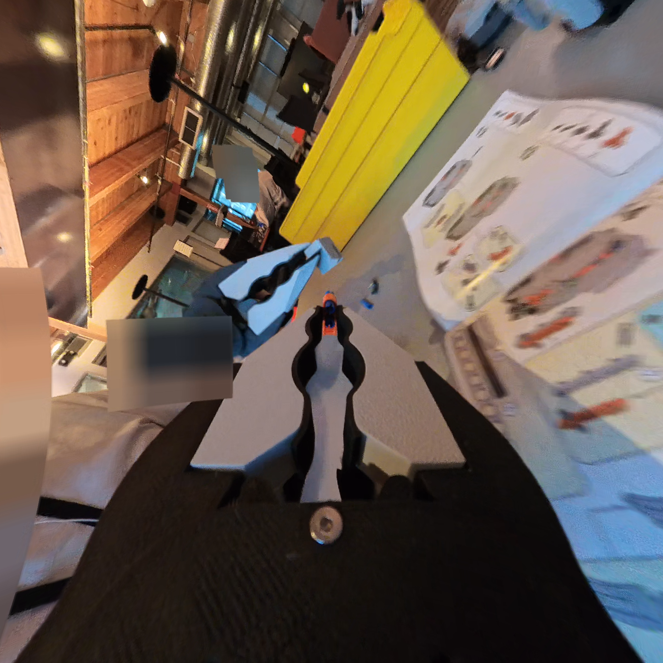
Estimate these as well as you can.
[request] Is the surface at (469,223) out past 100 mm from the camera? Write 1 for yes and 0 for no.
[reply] 1
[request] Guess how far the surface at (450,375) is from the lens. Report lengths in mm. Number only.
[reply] 168
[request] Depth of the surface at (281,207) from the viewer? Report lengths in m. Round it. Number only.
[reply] 3.35
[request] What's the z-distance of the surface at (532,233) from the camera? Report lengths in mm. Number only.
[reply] 144
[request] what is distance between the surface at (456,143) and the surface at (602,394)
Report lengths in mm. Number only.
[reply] 271
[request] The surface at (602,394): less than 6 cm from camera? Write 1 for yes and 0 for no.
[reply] 0
